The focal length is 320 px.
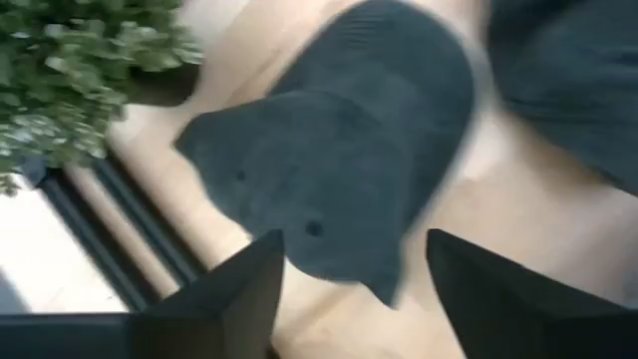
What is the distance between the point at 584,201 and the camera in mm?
228

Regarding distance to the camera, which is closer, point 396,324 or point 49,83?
point 49,83

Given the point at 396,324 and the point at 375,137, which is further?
the point at 396,324

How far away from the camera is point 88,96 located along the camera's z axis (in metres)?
0.166

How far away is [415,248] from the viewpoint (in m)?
0.252

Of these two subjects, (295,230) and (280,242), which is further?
(295,230)

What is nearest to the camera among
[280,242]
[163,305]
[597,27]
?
[163,305]

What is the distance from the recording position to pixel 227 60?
0.284 meters

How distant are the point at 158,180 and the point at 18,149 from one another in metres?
0.124

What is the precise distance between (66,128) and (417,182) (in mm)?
213

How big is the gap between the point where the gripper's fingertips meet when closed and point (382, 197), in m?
0.102

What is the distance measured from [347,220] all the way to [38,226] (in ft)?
1.014

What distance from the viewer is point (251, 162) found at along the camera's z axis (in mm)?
209

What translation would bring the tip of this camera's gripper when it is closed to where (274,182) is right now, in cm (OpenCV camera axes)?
(-4.0, -1.9, 9.8)

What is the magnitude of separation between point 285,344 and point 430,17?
0.901ft

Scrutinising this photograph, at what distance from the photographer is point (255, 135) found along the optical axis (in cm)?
20.8

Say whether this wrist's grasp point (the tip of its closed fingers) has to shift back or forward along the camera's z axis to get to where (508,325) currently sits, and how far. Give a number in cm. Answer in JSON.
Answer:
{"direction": "back", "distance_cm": 4.5}

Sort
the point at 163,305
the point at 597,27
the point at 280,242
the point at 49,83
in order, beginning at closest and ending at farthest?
the point at 163,305
the point at 280,242
the point at 49,83
the point at 597,27

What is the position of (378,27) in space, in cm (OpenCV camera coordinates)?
(3.8, -10.4, 21.6)

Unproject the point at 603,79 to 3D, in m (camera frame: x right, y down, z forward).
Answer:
(0.156, -0.057, 0.176)

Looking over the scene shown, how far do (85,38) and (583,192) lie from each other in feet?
1.035

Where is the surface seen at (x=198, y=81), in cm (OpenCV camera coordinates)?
(-11.1, -9.2, 29.0)

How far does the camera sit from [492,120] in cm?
24.0

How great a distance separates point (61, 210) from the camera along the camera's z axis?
11.78 inches

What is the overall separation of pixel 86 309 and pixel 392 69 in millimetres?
345

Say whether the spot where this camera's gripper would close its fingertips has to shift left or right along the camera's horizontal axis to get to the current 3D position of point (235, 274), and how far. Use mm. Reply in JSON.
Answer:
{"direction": "left", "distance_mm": 30}

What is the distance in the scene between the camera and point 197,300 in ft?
0.202
